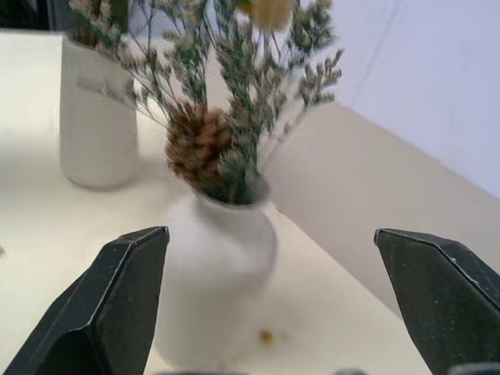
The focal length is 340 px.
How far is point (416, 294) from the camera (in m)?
0.083
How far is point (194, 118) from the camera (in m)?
0.189
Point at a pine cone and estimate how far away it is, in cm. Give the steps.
Pixel: (198, 129)
Edge pixels: (191, 184), (204, 107)
Apparent size = sqrt((204 - 191)^2 + (184 - 107)^2) = 78 px
True size ≈ 4.4 cm
Distance from the camera = focal length * true size / apparent size = 340 * 4.4 / 78 = 19.2 cm
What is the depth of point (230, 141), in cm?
18.6
